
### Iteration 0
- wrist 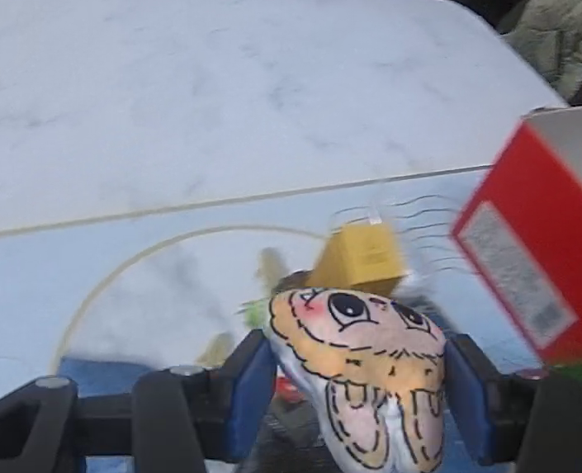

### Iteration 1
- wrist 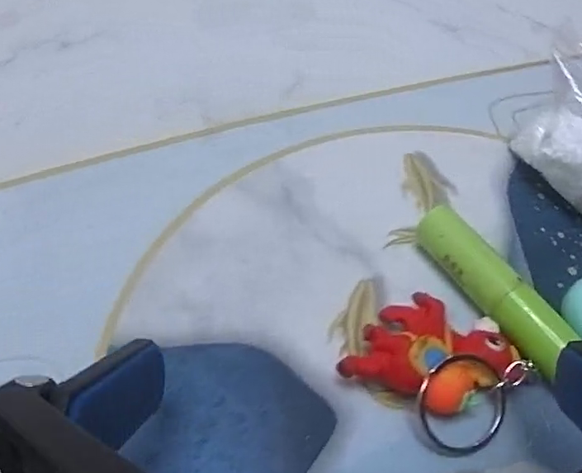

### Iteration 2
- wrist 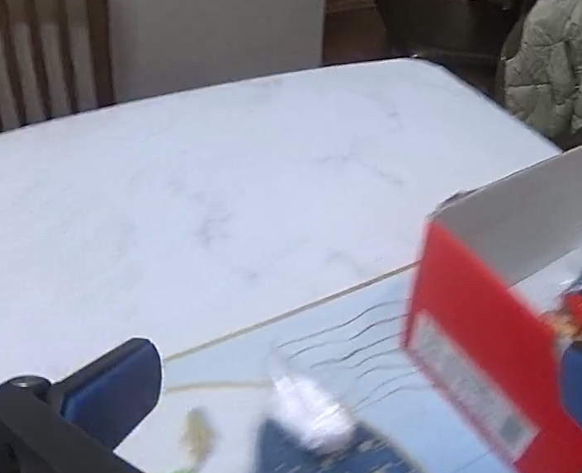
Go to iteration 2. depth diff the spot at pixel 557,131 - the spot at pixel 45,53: 34.4 centimeters
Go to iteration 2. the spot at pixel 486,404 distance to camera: 32.3 centimeters
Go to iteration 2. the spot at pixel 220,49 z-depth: 136.1 centimeters
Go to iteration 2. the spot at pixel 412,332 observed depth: 36.6 centimeters
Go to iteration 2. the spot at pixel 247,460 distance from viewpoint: 32.7 centimeters
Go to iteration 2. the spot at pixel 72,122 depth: 56.2 centimeters
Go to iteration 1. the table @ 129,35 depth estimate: 29.3 centimeters
